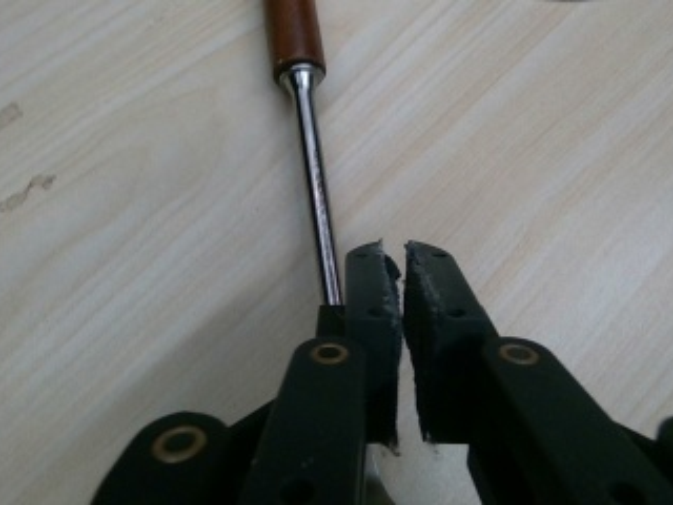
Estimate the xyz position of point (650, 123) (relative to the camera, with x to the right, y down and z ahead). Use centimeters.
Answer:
(11.5, -4.7, 16.1)

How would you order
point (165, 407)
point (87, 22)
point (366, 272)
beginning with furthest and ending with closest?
point (87, 22) → point (165, 407) → point (366, 272)

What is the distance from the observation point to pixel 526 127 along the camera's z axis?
0.518 ft

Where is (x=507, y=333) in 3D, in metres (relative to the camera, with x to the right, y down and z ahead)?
(0.054, 0.026, 0.142)

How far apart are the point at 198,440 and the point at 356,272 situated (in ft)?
0.148

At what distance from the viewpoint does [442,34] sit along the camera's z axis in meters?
0.165

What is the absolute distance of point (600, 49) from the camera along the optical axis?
0.547 ft

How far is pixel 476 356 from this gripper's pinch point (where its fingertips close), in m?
0.041

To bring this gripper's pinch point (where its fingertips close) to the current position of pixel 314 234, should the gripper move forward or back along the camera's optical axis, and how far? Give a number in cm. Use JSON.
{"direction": "forward", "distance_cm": 2.8}

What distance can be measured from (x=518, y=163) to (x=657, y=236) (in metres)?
0.054

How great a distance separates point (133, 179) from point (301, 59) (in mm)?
66

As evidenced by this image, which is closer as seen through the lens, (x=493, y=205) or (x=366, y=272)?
(x=366, y=272)

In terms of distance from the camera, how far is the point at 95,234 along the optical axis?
0.143 meters

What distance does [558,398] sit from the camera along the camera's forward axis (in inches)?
2.35

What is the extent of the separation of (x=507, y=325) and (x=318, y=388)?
97 millimetres

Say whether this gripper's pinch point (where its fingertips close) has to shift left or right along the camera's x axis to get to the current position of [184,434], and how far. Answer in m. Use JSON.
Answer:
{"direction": "left", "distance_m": 0.034}

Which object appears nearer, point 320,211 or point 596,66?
point 320,211

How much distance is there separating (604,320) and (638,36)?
111 mm

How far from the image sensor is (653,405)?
0.139 metres

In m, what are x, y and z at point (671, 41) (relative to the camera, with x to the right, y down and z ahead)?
(0.129, -0.081, 0.169)

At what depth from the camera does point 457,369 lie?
7.7cm

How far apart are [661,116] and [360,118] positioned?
0.364ft

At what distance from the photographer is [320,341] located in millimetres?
75

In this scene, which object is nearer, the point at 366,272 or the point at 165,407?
the point at 366,272

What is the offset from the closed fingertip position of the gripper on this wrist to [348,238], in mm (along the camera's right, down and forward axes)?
(-11, -12, 33)

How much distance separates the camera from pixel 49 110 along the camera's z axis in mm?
152

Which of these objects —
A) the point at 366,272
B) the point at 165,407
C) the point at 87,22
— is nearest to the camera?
the point at 366,272
